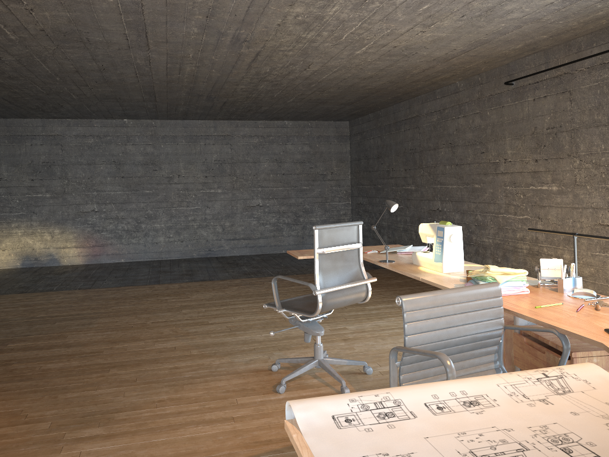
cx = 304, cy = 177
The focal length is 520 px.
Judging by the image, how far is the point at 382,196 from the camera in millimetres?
9106

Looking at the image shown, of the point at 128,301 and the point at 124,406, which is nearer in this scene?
the point at 124,406

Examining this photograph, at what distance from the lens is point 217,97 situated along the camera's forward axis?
7420mm

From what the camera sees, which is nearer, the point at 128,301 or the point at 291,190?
the point at 128,301

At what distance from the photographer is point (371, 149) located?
31.3 ft

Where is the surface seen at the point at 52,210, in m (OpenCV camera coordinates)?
(-4.45, 0.58, 9.27)

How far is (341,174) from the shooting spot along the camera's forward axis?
1064cm

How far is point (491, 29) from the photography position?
4.38 m

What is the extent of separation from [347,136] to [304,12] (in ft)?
22.6

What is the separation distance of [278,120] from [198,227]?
101 inches

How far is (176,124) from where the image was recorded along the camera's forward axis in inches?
387

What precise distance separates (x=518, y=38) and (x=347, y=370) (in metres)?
3.23

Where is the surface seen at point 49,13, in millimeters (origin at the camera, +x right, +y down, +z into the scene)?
(-1820, -1164, 3741)

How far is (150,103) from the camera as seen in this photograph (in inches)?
309

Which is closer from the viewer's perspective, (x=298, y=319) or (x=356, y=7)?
(x=298, y=319)

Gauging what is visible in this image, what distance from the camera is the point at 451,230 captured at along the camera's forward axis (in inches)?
118

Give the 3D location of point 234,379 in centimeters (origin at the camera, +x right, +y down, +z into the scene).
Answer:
(-46, 132, 342)

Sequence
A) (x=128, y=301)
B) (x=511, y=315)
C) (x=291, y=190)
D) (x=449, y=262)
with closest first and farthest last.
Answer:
(x=511, y=315) < (x=449, y=262) < (x=128, y=301) < (x=291, y=190)

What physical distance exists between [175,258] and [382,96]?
4.92m

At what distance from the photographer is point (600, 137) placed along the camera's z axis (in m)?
4.50

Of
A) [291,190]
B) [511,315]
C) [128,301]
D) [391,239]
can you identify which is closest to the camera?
[511,315]

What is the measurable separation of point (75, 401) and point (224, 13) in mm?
2737

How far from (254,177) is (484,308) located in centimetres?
836
